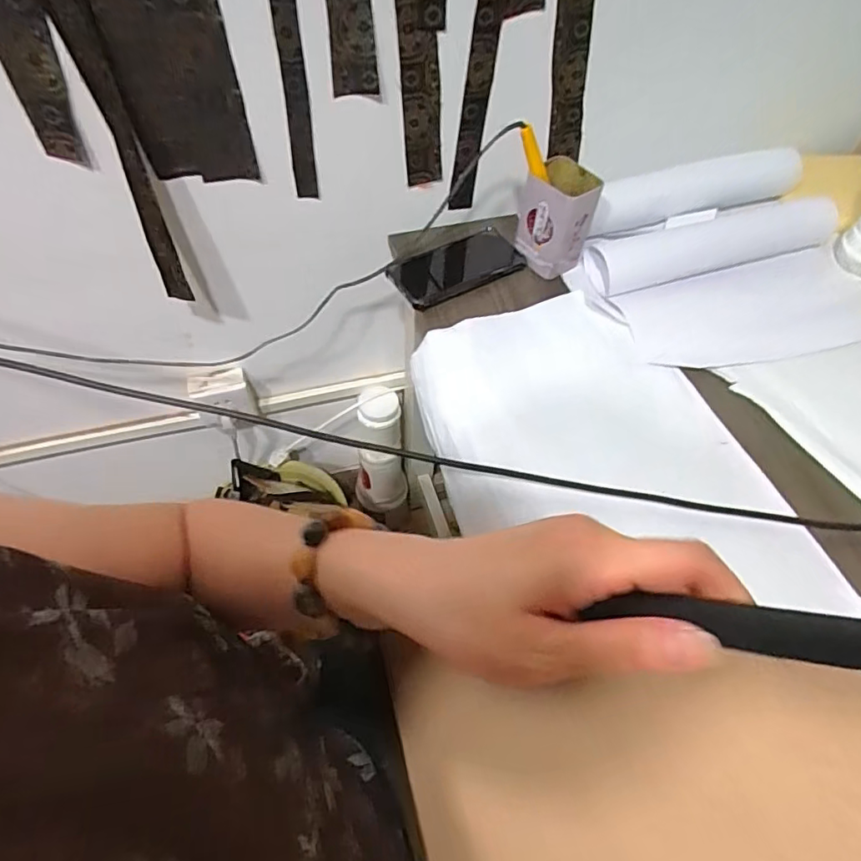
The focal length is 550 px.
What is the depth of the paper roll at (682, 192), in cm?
73.1
